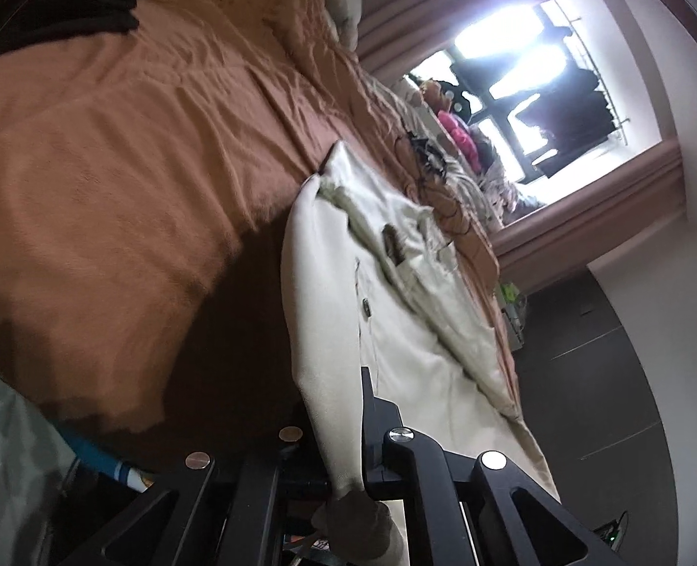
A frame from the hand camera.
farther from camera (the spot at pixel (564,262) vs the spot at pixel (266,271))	the spot at pixel (564,262)
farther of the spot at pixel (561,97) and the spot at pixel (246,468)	the spot at pixel (561,97)
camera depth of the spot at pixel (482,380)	17.4 inches
